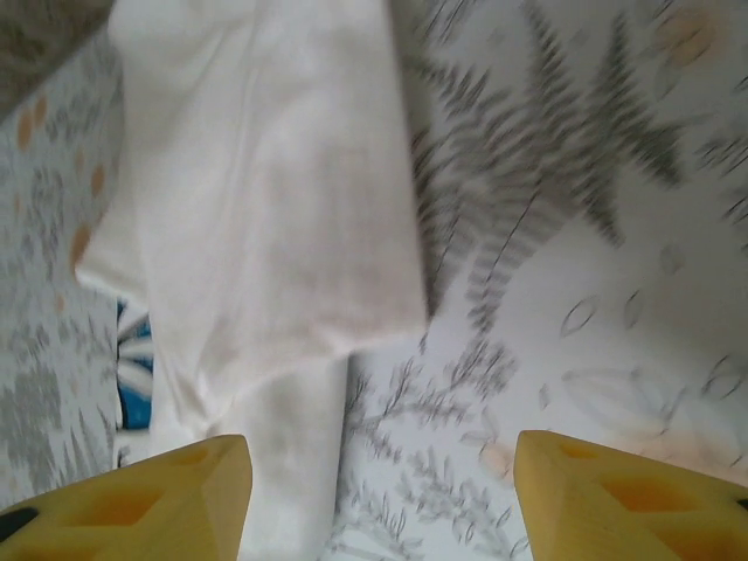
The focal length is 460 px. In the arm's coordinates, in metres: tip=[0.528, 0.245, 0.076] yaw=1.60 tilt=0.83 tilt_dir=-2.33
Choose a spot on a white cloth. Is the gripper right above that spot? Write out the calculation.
White cloth: pixel (258, 224)
Where the gripper would land: (494, 412)
Error right in the picture ~ -0.069 m
Error up in the picture ~ 0.062 m
Picture right, in the arm's axes = (cos(yaw), sin(yaw)) = (cos(1.60), sin(1.60)) = (-0.029, 1.000)
Picture up, in the arm's axes = (-sin(yaw), cos(yaw)) = (-1.000, -0.029)
Move = error right * picture right + error up * picture up = -0.069 * (-0.029, 1.000) + 0.062 * (-1.000, -0.029) = (-0.060, -0.071) m
Goal = tip + move = (0.528, 0.245) + (-0.060, -0.071) = (0.468, 0.174) m
Length of the move = sqrt((-0.060)**2 + (-0.071)**2) = 0.093 m
Lined up (within 0.02 m)? 0.093 >= 0.02, so no
